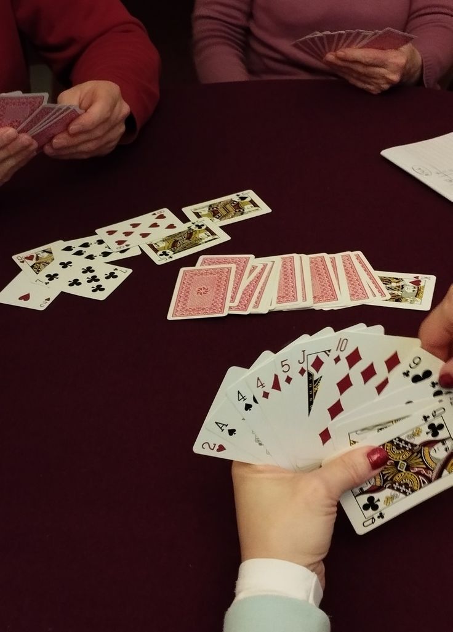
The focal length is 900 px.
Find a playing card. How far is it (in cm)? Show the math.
Pixel: (354, 377)
Opposite edges: (314, 449), (388, 336)
Size in the image = sqrt((388 - 314)^2 + (449 - 336)^2) = 135 px
True size ≈ 9.2 cm
Distance from the camera = focal length * true size / size in the image = 900 * 9.2 / 135 = 61.3 cm
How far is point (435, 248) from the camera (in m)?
0.811
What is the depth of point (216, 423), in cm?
59.6
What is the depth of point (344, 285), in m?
0.757
